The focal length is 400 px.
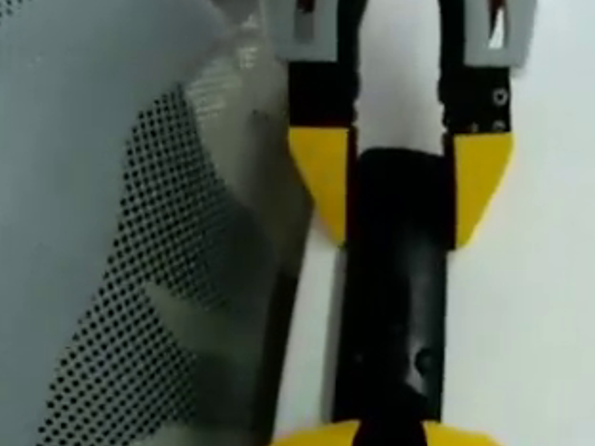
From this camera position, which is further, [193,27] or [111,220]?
[193,27]

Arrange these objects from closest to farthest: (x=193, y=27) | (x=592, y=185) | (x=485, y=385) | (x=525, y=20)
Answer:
1. (x=525, y=20)
2. (x=485, y=385)
3. (x=592, y=185)
4. (x=193, y=27)

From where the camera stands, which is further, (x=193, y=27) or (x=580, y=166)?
(x=193, y=27)

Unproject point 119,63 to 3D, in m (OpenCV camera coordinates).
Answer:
(-0.083, -0.069, 0.159)

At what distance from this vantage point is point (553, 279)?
0.14 metres

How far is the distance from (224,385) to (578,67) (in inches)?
9.94

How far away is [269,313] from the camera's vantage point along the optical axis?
0.623 ft

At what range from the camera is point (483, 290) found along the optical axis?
0.14 meters

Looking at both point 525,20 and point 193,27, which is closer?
point 525,20

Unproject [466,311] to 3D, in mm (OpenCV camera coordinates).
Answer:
(63, 34, 140)

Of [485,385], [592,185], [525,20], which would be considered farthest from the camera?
[592,185]

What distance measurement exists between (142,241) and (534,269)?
164 mm

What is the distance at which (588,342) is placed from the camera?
4.87 inches

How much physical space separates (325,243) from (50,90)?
0.423ft

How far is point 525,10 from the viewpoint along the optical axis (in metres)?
0.10

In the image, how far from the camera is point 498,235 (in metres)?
0.15

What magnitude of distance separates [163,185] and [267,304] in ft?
0.24

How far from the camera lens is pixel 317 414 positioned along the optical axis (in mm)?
136

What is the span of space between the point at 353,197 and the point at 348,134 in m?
0.03

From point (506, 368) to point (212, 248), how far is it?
0.14 meters

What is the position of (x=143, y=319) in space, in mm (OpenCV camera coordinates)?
(-67, 40, 161)

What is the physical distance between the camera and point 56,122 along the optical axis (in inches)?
5.32

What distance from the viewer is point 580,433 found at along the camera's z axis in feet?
0.36
